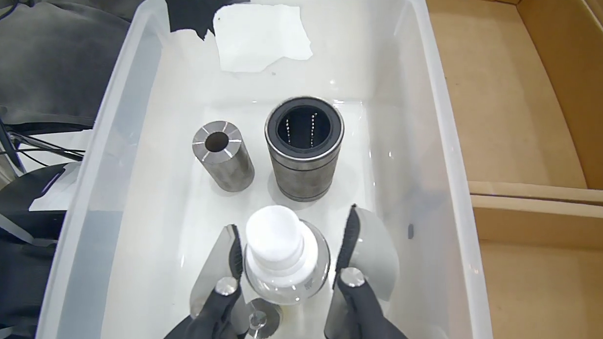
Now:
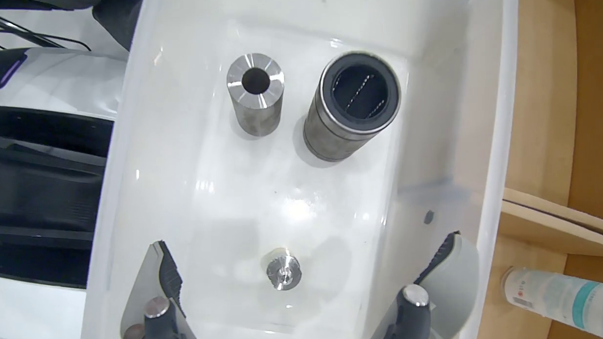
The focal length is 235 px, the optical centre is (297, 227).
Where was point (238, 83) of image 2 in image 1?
[199, 144]
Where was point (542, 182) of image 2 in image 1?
[549, 177]
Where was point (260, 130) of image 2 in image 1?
[234, 185]
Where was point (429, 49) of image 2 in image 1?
[377, 87]
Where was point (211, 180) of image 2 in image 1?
[194, 239]
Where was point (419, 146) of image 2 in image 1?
[389, 169]
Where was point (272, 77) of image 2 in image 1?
[230, 135]
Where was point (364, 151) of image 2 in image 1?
[340, 187]
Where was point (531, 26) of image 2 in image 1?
[479, 45]
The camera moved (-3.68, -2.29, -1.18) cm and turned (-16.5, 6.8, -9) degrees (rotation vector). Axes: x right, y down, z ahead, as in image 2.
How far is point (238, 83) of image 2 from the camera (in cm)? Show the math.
Match in image 1: (199, 144)
Lens distortion: small
With the camera's turn undone = (199, 144) rotated by (16.5, -6.8, 9) degrees = (167, 26)
Shift in x = 167 - 238 = -71 px
Pixels from centre = 167 - 297 = -130 px
Depth = (focal length · move right - pixels from centre · move ahead) / shift = (235 · (-3.68) - (-130) · (-1.18)) / (-71) = (-864.8 - 153.4) / (-71) = -1018.2 / (-71) = 14.3 cm
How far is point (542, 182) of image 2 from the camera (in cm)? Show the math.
Match in image 1: (549, 177)
Lens distortion: too large to triangulate
Depth ≈ 22.6 cm
